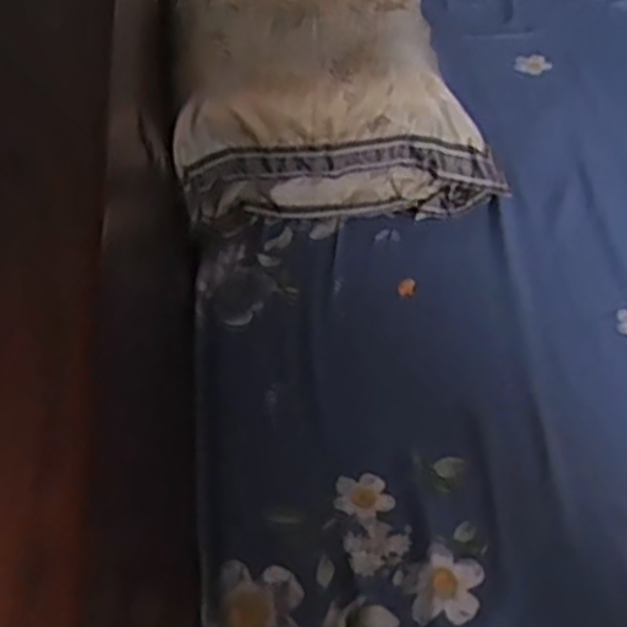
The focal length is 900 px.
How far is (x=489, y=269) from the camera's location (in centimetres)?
118.2

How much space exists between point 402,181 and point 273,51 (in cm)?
24.8

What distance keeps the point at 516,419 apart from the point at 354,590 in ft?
0.884

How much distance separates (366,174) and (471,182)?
0.478 ft

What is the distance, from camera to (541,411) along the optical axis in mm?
997

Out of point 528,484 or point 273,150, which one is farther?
point 273,150

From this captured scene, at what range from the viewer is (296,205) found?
1257mm

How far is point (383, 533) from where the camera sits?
0.910 metres

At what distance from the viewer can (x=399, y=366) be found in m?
1.042

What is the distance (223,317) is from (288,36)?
1.304 ft

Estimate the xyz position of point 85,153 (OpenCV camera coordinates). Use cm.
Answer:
(-16.3, -11.4, 65.6)

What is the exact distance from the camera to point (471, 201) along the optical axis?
125.2 cm

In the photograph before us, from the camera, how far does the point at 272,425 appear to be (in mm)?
1012

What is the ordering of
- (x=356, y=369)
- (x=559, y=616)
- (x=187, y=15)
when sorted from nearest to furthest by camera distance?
(x=559, y=616) → (x=356, y=369) → (x=187, y=15)

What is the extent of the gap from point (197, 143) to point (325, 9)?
0.922 feet

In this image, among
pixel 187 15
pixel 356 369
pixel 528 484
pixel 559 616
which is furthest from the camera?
pixel 187 15

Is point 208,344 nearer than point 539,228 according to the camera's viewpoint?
Yes

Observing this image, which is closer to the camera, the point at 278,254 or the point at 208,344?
the point at 208,344

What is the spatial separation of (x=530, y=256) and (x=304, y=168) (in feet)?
1.083

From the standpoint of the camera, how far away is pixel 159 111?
1.121m

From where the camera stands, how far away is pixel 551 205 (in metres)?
1.309

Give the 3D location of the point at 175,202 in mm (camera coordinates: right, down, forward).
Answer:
(-169, -136, 1115)

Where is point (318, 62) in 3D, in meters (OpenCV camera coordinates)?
(0.007, -0.332, 1.195)
